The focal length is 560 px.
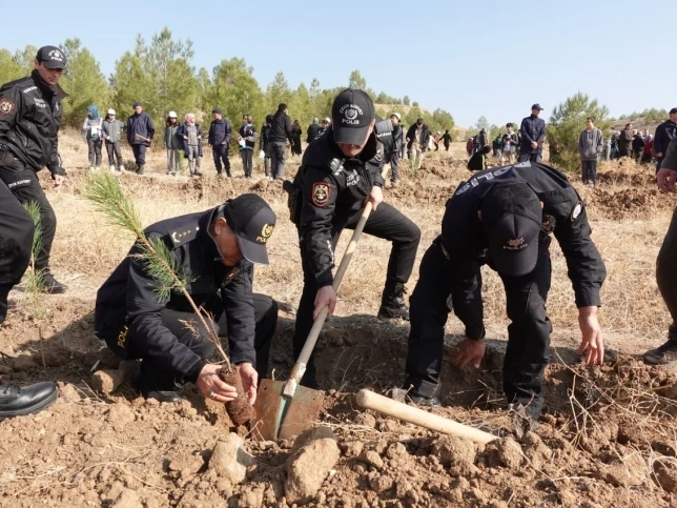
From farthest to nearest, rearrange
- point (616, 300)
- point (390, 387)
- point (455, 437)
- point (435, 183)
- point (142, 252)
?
point (435, 183)
point (616, 300)
point (390, 387)
point (142, 252)
point (455, 437)

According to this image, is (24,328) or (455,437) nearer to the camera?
(455,437)

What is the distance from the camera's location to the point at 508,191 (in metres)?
2.37

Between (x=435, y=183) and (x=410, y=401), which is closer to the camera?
(x=410, y=401)

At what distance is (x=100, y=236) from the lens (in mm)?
5764

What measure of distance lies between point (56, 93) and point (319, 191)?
97.8 inches

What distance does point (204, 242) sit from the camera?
9.04 ft

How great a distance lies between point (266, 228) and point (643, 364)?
2.27 meters

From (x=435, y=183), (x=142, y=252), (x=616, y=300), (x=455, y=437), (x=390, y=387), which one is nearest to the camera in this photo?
(x=455, y=437)

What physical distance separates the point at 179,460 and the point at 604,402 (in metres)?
2.25

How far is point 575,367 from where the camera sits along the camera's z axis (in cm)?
327

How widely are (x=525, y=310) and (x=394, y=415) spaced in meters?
0.94

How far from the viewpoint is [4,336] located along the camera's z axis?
11.7ft

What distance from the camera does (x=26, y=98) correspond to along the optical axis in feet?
13.1

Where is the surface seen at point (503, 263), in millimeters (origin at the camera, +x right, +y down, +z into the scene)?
(691, 40, 2361)

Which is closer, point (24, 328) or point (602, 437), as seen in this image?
point (602, 437)

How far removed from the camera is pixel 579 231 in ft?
8.61

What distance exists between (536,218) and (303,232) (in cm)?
137

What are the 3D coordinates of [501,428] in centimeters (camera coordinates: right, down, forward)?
(75, 80, 258)

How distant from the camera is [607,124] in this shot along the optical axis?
70.9 ft

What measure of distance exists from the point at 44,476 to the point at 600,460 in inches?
81.1

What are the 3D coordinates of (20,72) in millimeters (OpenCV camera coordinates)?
(-14724, -8421, 25902)

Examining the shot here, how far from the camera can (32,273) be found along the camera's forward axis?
138 inches
